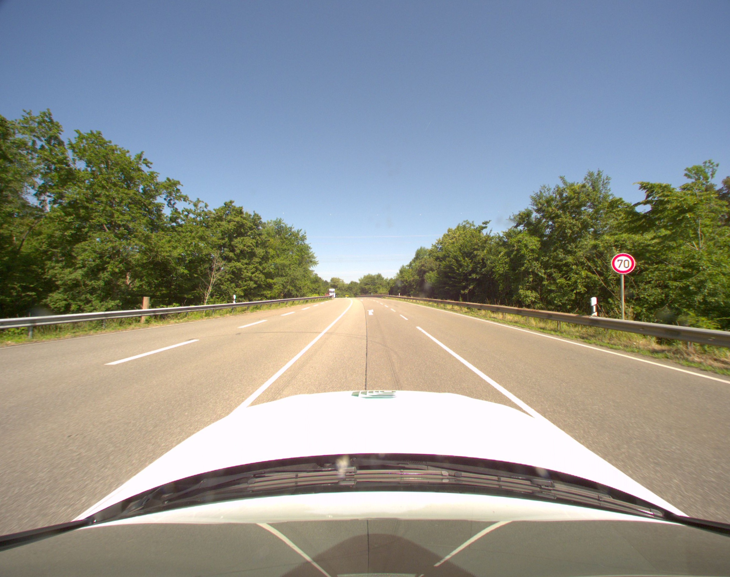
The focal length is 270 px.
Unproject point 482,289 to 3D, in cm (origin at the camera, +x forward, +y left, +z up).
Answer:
(2941, -1206, -26)

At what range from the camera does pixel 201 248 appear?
26160 millimetres

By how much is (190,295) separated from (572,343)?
3220 centimetres

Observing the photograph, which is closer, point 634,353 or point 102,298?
point 634,353

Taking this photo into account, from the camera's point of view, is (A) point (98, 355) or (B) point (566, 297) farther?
(B) point (566, 297)

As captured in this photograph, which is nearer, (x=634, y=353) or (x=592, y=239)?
(x=634, y=353)

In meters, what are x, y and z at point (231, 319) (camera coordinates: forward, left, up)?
(15.17, 7.69, -1.80)

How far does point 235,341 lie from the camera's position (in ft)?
27.0

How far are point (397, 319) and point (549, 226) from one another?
14.6 m

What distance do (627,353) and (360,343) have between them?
6.37 meters

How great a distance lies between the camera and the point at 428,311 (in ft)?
63.8

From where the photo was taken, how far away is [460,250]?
100 feet

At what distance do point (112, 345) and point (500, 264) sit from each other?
20.4m

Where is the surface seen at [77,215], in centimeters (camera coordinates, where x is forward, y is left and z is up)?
(2062, 2213, 529)

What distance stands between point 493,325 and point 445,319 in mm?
2934

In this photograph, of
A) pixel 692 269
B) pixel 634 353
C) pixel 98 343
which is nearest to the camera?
pixel 634 353

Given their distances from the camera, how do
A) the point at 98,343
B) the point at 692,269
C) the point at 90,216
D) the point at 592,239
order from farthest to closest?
the point at 90,216 > the point at 592,239 > the point at 692,269 > the point at 98,343

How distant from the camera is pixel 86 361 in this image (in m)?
6.20

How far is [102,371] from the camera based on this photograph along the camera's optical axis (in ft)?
17.7

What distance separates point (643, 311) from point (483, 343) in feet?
35.3

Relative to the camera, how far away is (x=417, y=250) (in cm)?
6206

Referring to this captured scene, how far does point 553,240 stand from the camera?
18.3 meters

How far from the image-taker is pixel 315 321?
1370cm
